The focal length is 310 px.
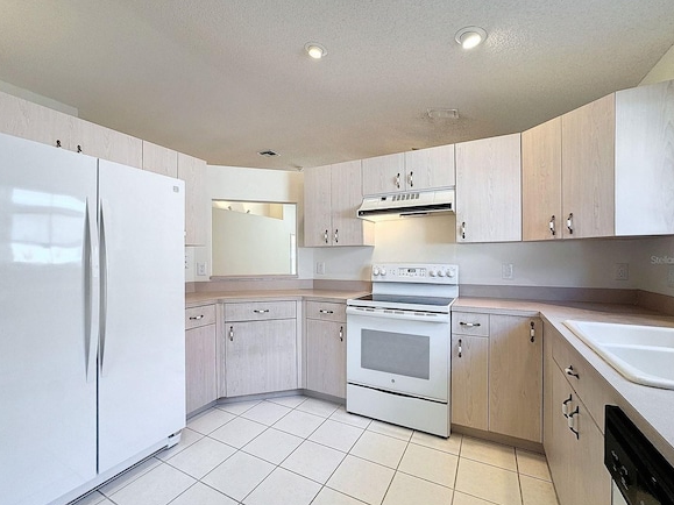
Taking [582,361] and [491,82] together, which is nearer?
[582,361]

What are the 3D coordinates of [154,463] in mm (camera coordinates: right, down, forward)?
(-1125, 1297, 1839)

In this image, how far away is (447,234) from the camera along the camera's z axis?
9.28ft

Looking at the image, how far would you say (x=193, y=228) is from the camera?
2599 millimetres

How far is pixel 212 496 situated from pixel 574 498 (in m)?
1.67

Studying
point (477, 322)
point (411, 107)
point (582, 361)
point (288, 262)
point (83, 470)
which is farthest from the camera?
point (288, 262)

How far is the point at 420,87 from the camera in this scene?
2298 mm

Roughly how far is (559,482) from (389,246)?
6.60 ft

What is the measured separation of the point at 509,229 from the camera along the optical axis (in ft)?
7.74

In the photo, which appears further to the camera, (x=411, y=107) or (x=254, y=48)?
(x=411, y=107)

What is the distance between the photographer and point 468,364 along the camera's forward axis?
7.09 ft

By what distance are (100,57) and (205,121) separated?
989mm

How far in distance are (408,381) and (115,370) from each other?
73.5 inches

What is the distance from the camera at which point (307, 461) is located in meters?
1.91

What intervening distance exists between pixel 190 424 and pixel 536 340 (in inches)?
98.0

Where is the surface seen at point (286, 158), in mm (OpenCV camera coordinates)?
(-649, -1190, 3988)

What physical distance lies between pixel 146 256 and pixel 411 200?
1945mm

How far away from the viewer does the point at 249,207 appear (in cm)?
336

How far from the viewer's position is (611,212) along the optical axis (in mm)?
1736

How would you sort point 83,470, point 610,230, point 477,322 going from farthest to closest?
point 477,322 → point 610,230 → point 83,470

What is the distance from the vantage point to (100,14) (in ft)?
5.14

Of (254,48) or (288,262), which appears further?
(288,262)

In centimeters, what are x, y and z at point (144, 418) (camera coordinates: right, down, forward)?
(-113, 97, 176)
